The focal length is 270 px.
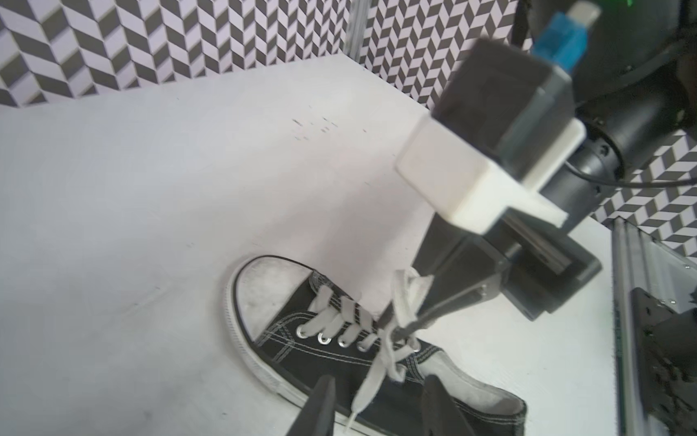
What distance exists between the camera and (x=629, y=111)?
0.460 feet

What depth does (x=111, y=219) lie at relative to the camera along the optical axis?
27.4 cm

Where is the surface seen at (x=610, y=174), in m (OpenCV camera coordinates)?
(0.147, -0.023, 0.147)

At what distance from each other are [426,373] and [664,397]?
29.3cm

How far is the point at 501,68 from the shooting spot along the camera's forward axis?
0.249ft

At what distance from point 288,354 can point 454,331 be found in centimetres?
17.3

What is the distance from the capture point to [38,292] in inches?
8.79

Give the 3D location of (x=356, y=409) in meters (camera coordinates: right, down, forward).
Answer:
(0.006, 0.129, 0.196)

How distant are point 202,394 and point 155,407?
0.092 feet

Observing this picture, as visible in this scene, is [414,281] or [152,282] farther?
[152,282]

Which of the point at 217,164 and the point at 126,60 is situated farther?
the point at 126,60

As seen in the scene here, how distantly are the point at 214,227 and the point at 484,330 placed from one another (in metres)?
0.306

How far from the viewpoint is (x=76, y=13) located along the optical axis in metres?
0.345

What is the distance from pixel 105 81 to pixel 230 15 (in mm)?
208

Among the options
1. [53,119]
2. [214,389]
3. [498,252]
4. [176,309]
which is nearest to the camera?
[498,252]

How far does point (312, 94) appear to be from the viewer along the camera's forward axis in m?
0.532

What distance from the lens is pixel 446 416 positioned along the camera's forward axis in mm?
68

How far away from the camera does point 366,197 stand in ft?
1.228

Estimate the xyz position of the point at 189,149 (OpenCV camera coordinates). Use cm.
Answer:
(-20.1, -8.2, 36.1)

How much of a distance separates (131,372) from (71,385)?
3.3 cm

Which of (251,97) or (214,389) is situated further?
(251,97)

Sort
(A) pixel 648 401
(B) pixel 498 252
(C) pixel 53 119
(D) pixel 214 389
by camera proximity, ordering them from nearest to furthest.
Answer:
(B) pixel 498 252
(D) pixel 214 389
(A) pixel 648 401
(C) pixel 53 119

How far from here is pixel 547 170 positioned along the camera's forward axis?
98mm
